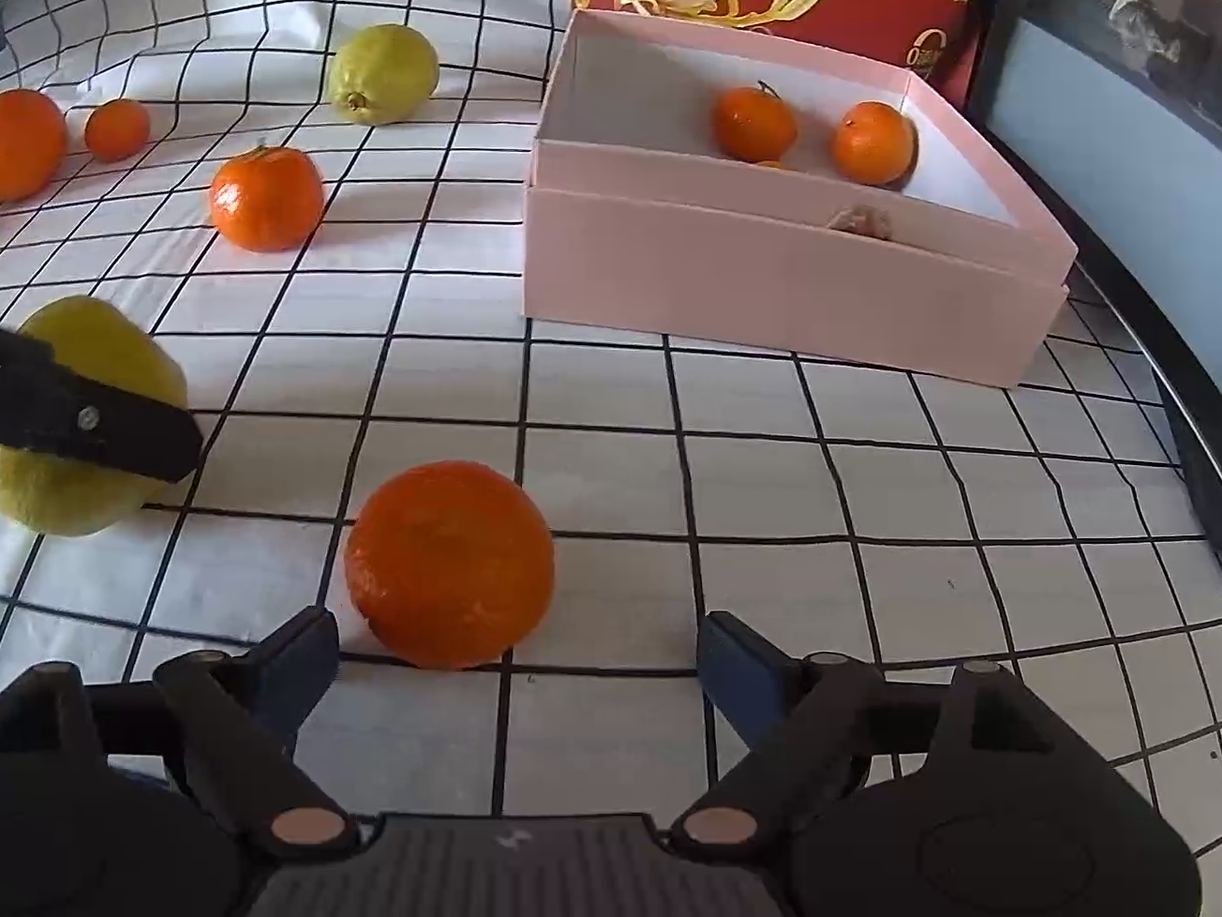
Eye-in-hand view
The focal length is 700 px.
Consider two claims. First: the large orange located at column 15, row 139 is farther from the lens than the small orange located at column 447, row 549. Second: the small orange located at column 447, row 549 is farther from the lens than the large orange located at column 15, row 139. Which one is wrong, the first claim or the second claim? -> the second claim
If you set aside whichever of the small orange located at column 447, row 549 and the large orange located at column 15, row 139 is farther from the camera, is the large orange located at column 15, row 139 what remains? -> no
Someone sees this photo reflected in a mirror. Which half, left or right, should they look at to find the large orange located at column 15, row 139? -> right
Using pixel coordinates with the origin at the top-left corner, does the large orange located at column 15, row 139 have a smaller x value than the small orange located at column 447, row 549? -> yes
